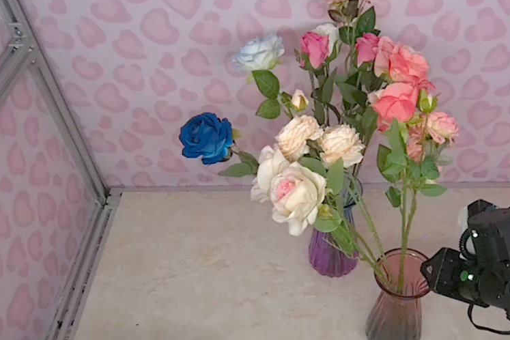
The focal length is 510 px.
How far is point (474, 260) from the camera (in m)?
0.712
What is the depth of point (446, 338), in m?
0.975
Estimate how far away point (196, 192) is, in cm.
123.8
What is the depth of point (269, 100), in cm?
83.2
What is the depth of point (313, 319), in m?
1.009
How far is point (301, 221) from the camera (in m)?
0.635
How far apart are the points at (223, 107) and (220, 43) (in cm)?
14.4
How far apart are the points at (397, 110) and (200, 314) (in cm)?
57.1
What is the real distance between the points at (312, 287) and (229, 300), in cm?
17.3
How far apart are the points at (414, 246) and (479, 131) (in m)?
0.457
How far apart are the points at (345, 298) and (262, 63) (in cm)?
48.4
